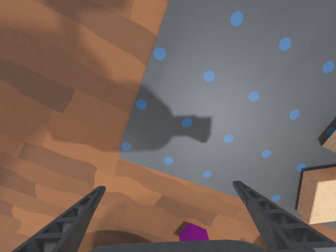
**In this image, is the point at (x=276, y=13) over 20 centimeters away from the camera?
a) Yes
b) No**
b

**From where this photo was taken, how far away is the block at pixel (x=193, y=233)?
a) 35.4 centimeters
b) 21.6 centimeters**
b

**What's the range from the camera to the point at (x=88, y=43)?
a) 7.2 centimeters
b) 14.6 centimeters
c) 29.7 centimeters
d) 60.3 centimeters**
b

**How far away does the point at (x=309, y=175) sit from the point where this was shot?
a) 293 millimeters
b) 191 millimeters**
b

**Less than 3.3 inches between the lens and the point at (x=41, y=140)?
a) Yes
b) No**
b

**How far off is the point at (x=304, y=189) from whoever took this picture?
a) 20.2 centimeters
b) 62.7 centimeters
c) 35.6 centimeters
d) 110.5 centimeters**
a

